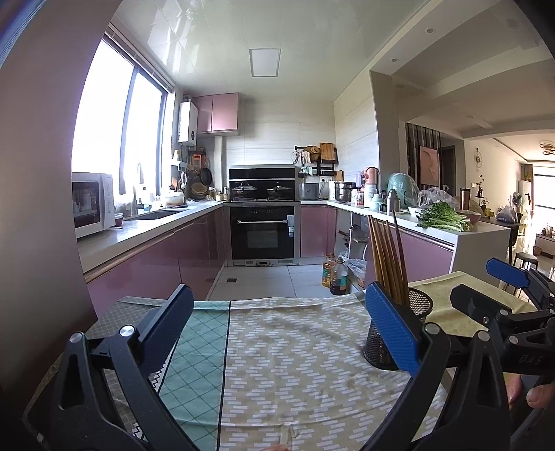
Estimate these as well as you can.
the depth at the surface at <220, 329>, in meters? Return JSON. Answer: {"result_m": 0.330}
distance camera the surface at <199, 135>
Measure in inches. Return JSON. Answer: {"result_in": 102.5}
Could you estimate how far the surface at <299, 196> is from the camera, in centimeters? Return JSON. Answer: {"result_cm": 269.4}
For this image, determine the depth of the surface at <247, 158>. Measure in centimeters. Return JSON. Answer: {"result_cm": 289.7}
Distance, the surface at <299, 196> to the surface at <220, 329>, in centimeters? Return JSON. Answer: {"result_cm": 245.2}
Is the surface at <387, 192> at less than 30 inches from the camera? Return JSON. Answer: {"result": false}
